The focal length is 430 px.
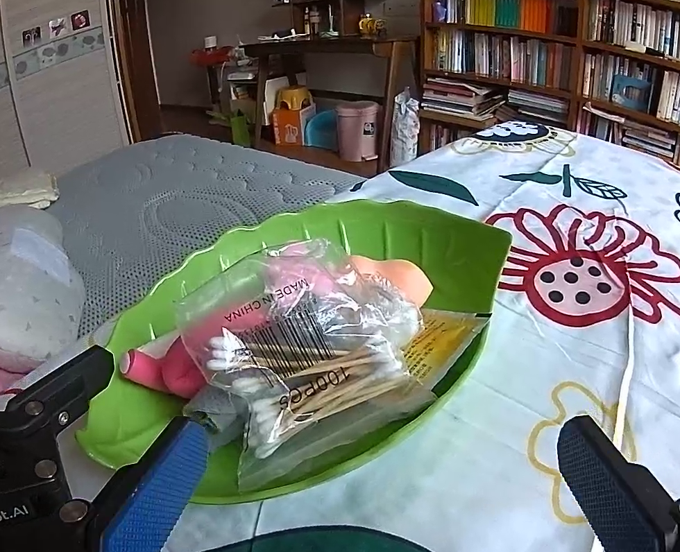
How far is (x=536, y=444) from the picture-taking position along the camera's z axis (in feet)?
0.575

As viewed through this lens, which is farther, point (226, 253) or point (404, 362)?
point (226, 253)

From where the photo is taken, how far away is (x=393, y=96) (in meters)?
2.035

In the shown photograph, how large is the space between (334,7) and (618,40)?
163.4 centimetres

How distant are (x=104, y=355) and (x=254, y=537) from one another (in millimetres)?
97

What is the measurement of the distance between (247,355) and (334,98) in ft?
9.103

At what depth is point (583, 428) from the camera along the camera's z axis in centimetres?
9.1

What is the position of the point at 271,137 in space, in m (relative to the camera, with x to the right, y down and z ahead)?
(-0.488, -0.960, 2.850)

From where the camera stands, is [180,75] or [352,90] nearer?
[352,90]

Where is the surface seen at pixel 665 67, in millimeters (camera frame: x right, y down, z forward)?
(1255, -862, 1179)

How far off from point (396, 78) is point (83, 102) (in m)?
2.238

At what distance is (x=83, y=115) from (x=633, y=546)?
3.416 meters

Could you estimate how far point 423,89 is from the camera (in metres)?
2.020

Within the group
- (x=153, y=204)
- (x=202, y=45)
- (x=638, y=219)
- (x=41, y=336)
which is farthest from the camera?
(x=202, y=45)

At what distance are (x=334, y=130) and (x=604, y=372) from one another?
102.36 inches

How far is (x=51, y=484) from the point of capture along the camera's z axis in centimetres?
8.7

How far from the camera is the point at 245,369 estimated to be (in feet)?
0.562

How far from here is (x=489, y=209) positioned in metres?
0.347

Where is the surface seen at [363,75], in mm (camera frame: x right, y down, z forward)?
(120, -1250, 2465)

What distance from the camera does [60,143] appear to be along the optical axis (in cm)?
253.0

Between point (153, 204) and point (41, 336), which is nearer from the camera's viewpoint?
point (41, 336)

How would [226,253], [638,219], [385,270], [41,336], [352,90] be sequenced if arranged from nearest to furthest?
1. [385,270]
2. [226,253]
3. [638,219]
4. [41,336]
5. [352,90]

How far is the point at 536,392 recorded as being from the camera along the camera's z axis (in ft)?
0.654
